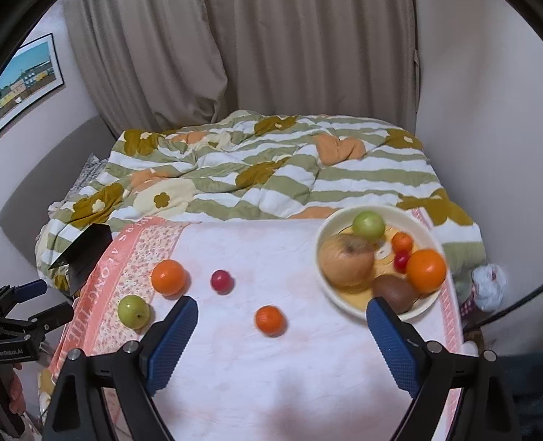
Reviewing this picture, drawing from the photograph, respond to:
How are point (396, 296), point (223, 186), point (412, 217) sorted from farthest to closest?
point (223, 186)
point (412, 217)
point (396, 296)

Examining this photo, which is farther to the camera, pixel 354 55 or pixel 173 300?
pixel 354 55

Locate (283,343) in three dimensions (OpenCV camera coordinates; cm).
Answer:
(1.4, 15.5, 25.3)

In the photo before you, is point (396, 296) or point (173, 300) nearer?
point (396, 296)

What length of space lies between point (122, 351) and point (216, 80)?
1354 millimetres

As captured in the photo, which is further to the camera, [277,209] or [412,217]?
[277,209]

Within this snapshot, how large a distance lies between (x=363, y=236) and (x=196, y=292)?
0.875ft

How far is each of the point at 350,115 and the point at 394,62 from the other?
1.584 ft

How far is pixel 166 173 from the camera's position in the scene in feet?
3.051

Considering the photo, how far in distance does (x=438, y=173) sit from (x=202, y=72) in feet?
4.526

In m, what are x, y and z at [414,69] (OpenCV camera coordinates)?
(0.765, -0.865, 0.844)

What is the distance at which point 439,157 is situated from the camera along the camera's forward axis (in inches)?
33.79

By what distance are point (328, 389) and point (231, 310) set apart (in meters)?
0.170

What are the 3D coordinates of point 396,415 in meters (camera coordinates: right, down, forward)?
(0.145, 0.225, 0.157)

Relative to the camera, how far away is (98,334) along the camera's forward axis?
11.07 inches

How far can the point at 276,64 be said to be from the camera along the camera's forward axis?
3.627ft

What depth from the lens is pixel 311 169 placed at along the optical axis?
778 millimetres

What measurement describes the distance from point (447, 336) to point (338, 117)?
1.201m

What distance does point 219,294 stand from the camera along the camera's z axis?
0.317 metres

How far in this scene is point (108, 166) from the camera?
38.67 inches

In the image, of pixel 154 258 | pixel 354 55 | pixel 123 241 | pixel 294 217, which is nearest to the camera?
pixel 154 258

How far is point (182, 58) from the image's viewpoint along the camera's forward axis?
0.973m

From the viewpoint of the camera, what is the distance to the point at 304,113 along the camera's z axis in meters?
1.322
